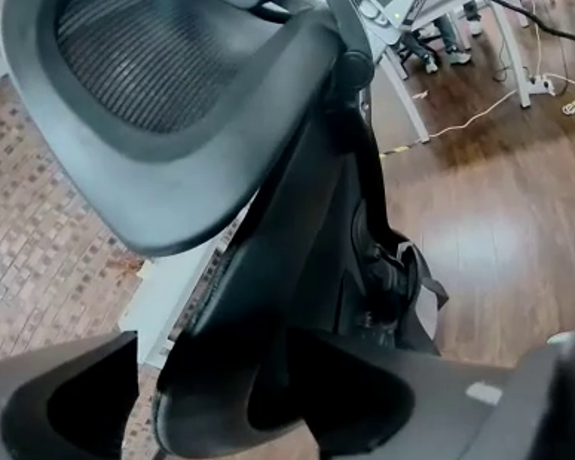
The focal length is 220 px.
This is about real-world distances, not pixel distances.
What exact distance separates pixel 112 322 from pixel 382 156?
82.95 inches

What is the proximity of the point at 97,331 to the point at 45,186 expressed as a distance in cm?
88.8

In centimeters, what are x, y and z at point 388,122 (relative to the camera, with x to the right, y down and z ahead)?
(70.9, -70.6, 144.5)

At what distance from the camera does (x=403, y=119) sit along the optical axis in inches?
53.43

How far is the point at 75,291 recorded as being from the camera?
812 mm

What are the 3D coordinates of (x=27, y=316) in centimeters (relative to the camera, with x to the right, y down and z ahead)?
(-125.7, 47.3, 59.0)

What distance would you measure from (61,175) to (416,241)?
193.4 centimetres

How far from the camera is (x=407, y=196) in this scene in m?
1.31

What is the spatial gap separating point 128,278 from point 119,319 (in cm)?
25.5

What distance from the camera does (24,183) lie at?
25.08 inches

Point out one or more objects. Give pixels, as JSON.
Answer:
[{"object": "ribbed mesh panel", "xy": [138, 60]}]

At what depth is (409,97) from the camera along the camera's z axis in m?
1.21

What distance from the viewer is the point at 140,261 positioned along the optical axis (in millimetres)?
1121

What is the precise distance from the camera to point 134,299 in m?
1.04

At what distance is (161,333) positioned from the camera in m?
0.68
